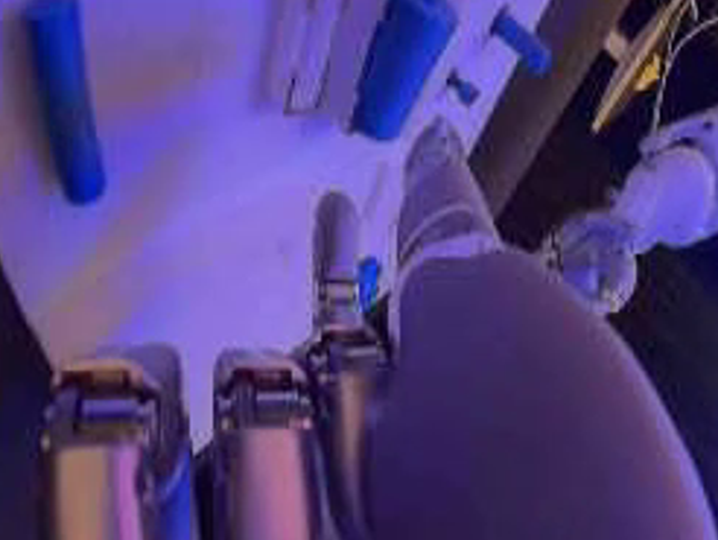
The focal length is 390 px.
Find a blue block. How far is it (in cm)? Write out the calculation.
Position in the image: (401, 51)
Opposite edges: (368, 46), (431, 70)
Apparent size = √((431 − 368)² + (70 − 46)²) = 67 px
Real size ≈ 2.8 cm
Depth = focal length × real size ÷ apparent size = 390 × 2.8 ÷ 67 = 16.3 cm
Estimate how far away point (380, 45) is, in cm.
15.0
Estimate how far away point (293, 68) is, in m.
0.134
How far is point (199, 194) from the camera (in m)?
0.150
